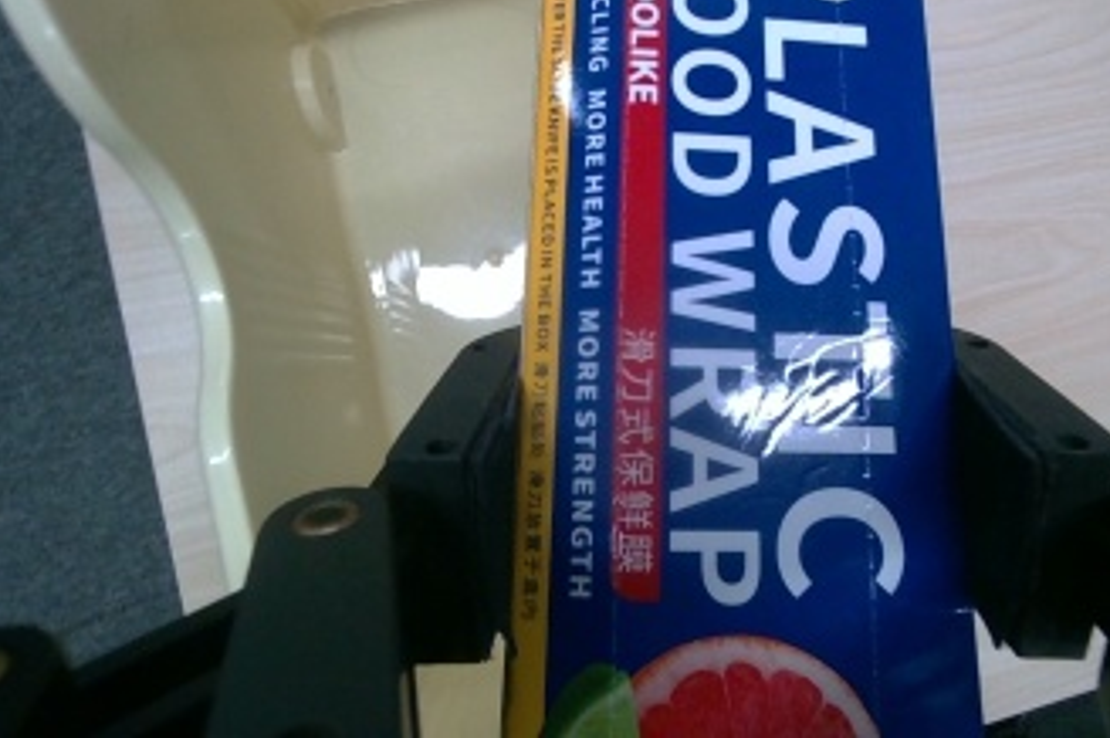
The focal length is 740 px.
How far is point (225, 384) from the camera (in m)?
0.222
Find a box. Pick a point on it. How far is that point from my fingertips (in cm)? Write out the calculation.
Where the fingertips would meet: at (720, 374), depth ≈ 11.2 cm
Box: at (739, 604), depth ≈ 8.1 cm
Forward = object depth − fingertip depth = 8.1 − 11.2 = -3.1 cm
Right of the fingertips ≈ -0.1 cm
Down from the fingertips ≈ 2.4 cm
Distance = √(forward² + right² + down²) = √((-3.1)² + (-0.1)² + 2.4²) = 3.9 cm
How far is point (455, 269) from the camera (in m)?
0.370
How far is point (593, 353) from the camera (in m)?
0.088
